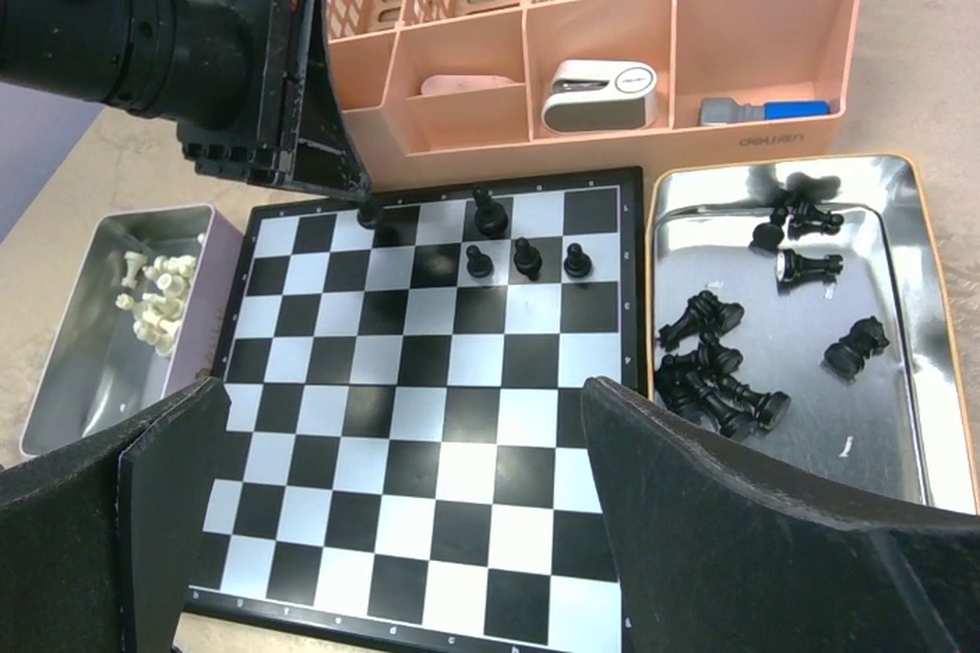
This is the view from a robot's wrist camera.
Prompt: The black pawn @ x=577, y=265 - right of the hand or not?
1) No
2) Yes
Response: 2

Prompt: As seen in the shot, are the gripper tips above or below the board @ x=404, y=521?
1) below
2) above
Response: 2

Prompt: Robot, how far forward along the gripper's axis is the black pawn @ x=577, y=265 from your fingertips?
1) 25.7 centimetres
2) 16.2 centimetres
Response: 2

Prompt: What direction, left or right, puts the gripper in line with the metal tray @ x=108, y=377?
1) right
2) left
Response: 2

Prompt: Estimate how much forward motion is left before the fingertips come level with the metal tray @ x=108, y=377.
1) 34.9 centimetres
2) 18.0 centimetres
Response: 2

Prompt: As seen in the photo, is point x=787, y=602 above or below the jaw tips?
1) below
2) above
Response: 1

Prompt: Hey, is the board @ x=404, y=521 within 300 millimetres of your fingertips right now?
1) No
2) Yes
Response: 2

